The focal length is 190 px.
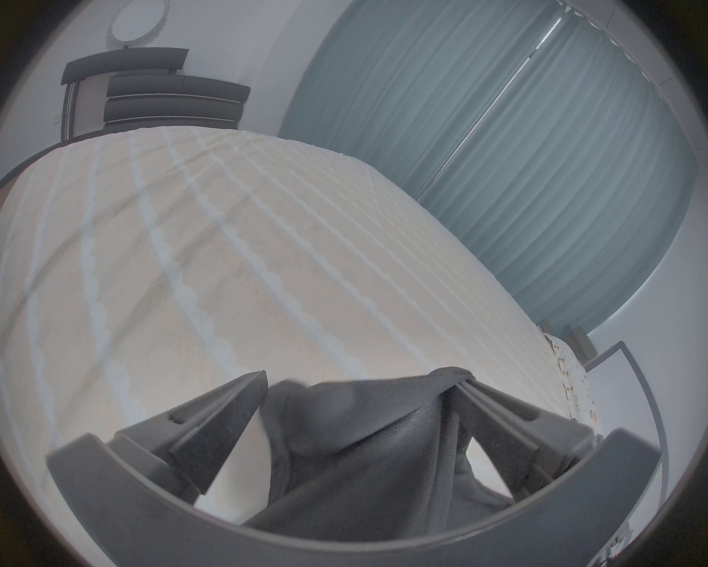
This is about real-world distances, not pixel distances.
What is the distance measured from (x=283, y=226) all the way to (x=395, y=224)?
13.09 inches

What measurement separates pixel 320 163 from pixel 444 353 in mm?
616

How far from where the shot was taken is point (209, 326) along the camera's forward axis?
12.3cm

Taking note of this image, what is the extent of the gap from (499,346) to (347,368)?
41.1cm

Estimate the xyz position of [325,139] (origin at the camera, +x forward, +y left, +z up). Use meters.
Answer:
(1.454, 0.247, 1.279)

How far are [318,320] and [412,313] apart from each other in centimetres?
14.8

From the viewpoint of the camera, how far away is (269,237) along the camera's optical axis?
0.714 feet

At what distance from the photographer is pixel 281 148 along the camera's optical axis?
0.473 metres

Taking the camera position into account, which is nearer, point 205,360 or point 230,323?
point 205,360

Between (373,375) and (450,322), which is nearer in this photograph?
(373,375)

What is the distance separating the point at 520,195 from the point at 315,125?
1753 mm

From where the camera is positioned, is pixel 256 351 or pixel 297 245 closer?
pixel 256 351

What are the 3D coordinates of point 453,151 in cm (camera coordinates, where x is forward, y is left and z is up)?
(102.3, -66.1, 87.5)

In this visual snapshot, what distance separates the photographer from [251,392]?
0.077 meters

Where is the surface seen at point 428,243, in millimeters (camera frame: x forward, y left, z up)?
(546, -225, 118)

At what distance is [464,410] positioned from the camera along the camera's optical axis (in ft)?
0.225

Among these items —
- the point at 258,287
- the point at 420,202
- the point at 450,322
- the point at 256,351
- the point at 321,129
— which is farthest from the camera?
the point at 321,129

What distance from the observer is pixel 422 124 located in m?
1.045

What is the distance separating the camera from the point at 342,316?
200 millimetres

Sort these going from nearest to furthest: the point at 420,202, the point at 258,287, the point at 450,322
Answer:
the point at 258,287, the point at 450,322, the point at 420,202

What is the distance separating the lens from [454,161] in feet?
3.439

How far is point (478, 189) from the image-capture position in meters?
1.039

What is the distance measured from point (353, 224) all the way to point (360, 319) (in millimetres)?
216
